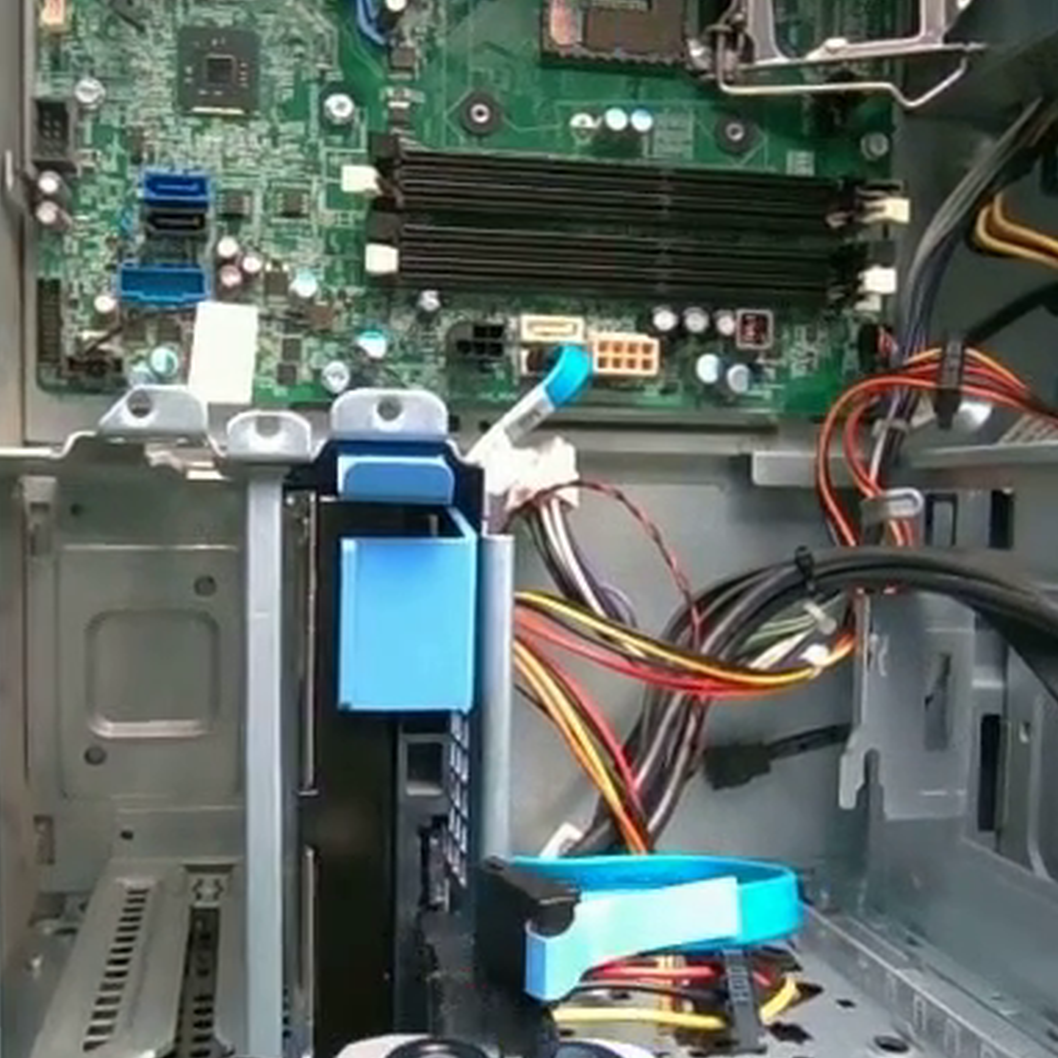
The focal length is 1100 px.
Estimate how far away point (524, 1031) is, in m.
0.14
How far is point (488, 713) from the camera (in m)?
0.17
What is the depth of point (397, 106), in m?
0.30
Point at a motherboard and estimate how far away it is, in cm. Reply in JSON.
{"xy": [375, 131], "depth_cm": 28.1}
